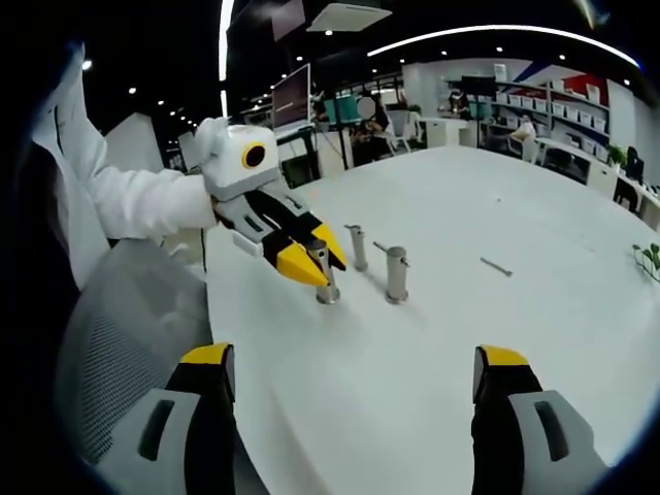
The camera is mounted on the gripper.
[request] Assess if the surface at (189, 303) is at a larger distance from the camera than the surface at (237, 205).
a. Yes b. No
[reply] a. Yes
[request] What is the depth value of the surface at (238, 183)?
a. 18.3 cm b. 8.1 cm c. 12.2 cm
[reply] a. 18.3 cm
[request] Is the surface at (432, 97) nearer the camera than the surface at (276, 387) is?
a. Yes b. No
[reply] b. No
[request] Depth-wise, which is further back, the surface at (281, 127) or the surface at (185, 189)?
a. the surface at (281, 127) b. the surface at (185, 189)
[reply] a. the surface at (281, 127)
